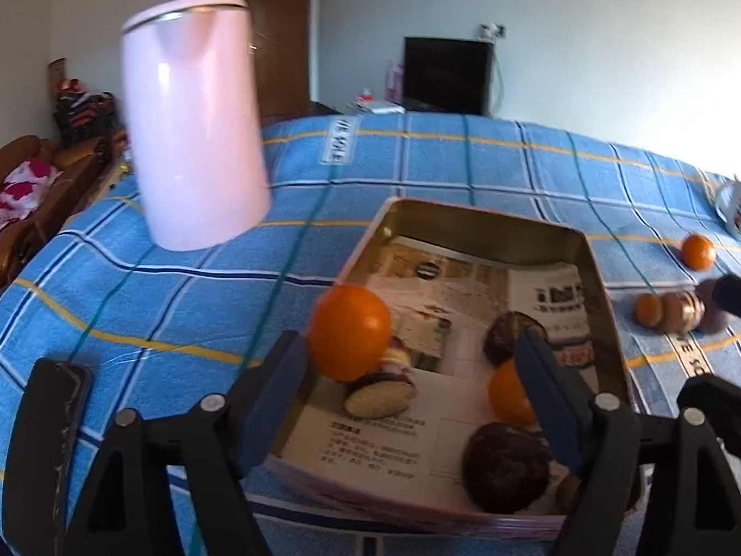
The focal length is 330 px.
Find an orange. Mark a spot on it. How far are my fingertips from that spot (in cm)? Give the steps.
Where the fingertips would meet: pixel (408, 334), depth ≈ 13.1 cm
Orange: pixel (350, 321), depth ≈ 12.1 cm
Ahead = object depth - fingertip depth = 12.1 - 13.1 = -1.0 cm
Right of the fingertips ≈ -2.2 cm
Down from the fingertips ≈ -0.7 cm
Straight-line distance = √(ahead² + right² + down²) = √((-1.0)² + (-2.2)² + (-0.7)²) = 2.5 cm
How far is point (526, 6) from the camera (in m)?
1.236
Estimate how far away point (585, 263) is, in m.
0.207
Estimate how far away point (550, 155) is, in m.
0.396
